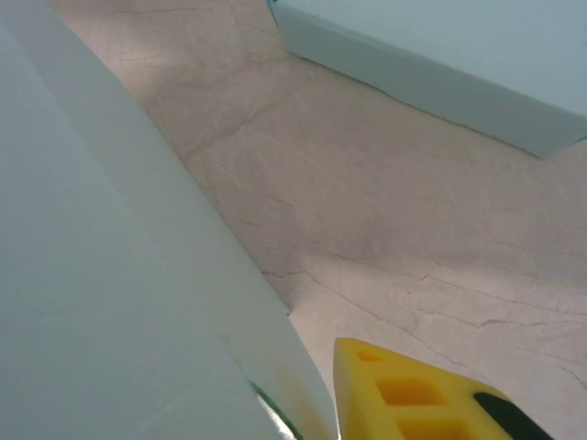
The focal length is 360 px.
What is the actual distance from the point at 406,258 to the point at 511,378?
0.242 feet

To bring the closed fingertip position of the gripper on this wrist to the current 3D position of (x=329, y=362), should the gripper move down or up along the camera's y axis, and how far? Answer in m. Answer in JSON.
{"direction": "down", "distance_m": 0.039}

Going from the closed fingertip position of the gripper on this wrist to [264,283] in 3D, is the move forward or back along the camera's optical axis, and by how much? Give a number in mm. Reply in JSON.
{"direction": "forward", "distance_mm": 103}

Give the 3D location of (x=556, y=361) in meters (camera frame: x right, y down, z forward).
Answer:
(0.126, 0.066, 0.168)

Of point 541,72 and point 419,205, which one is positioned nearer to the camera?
point 541,72

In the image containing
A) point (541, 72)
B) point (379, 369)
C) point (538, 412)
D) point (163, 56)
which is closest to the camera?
point (379, 369)

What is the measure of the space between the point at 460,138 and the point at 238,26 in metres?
0.14

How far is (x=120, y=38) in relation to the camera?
9.01 inches

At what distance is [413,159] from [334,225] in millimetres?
54

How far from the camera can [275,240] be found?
19.9 cm

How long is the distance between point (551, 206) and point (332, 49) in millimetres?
132

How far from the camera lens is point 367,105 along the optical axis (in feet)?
0.64

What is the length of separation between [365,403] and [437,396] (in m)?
0.01

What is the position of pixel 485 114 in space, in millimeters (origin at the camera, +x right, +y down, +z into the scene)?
(91, -50, 166)

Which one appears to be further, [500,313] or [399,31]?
[500,313]

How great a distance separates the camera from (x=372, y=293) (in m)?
0.19

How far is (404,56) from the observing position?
153 mm

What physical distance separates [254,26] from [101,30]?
0.10m

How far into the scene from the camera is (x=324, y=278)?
0.19 m

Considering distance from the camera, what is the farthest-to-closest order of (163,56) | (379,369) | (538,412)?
(163,56) → (538,412) → (379,369)

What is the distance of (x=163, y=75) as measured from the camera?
220 millimetres

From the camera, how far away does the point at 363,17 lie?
15.7 cm

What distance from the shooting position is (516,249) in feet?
0.57

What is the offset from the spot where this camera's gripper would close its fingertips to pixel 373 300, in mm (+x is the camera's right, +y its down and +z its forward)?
(42, 6, 93)

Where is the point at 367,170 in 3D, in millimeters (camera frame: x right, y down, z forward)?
(42, -27, 192)

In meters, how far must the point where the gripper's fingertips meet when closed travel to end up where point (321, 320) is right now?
0.10
